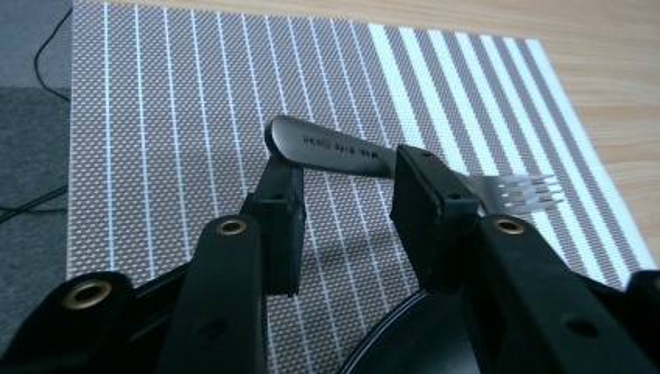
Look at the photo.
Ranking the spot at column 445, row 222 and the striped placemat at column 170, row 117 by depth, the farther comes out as the striped placemat at column 170, row 117.
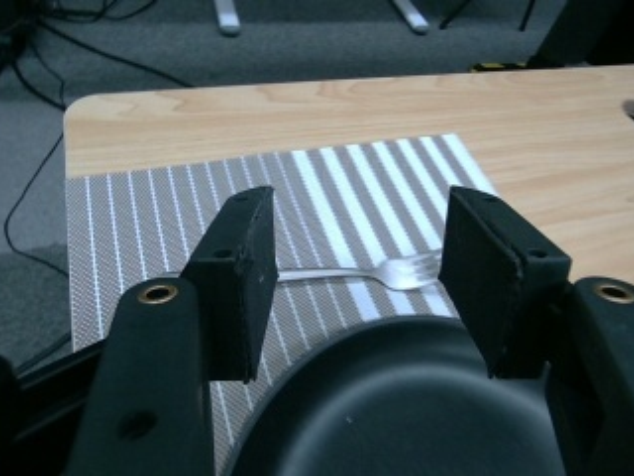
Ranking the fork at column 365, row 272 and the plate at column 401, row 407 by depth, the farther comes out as the fork.
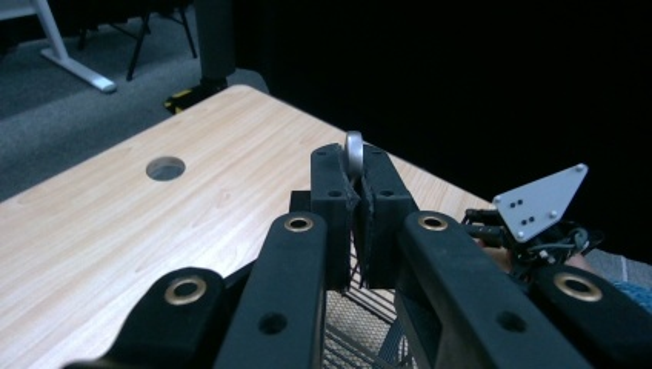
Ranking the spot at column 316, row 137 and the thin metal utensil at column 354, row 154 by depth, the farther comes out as the spot at column 316, row 137.
